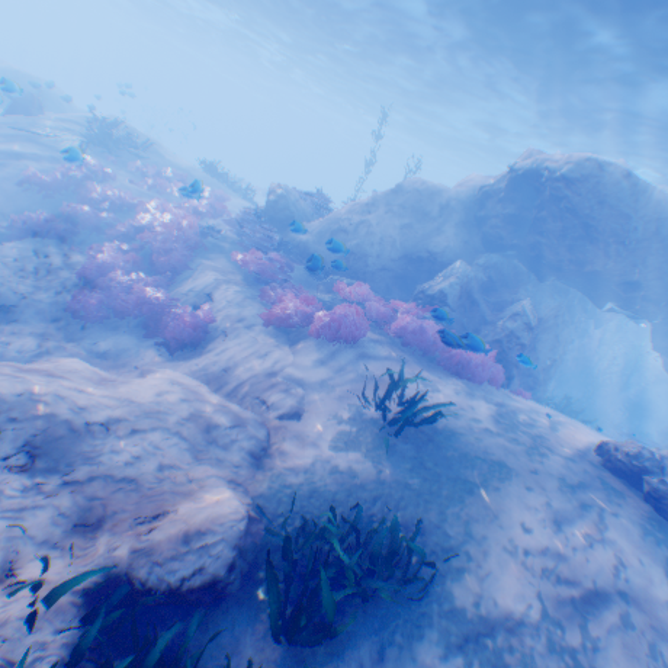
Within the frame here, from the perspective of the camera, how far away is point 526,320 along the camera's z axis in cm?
1278

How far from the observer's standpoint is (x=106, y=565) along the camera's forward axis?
4701 mm

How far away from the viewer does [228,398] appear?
9244mm

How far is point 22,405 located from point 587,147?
97.0 ft

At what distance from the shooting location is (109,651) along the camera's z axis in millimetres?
4489

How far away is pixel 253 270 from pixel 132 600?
29.8 feet

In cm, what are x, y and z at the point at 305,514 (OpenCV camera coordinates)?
(-37, 243, 658)

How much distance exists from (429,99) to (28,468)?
32.9m

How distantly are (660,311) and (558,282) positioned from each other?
3.36 meters

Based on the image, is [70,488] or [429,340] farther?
[429,340]

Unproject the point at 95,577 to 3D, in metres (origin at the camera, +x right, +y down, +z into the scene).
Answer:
(-2.39, 2.41, 4.96)

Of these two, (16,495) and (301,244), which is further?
(301,244)

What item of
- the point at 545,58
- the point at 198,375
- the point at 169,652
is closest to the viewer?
the point at 169,652

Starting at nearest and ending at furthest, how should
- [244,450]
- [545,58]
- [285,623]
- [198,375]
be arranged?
[285,623] → [244,450] → [198,375] → [545,58]

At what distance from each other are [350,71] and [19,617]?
3718 cm

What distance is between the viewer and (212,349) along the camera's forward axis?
1057 centimetres

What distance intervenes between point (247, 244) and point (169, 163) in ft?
35.9

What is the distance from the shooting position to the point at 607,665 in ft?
18.7

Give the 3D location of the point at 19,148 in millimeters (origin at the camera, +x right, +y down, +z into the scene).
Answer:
(-11793, -7036, 17456)

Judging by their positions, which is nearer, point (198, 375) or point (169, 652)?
point (169, 652)

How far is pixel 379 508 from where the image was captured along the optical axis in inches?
269

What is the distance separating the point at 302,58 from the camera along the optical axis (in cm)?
3669

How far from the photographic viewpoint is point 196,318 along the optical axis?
36.5 feet
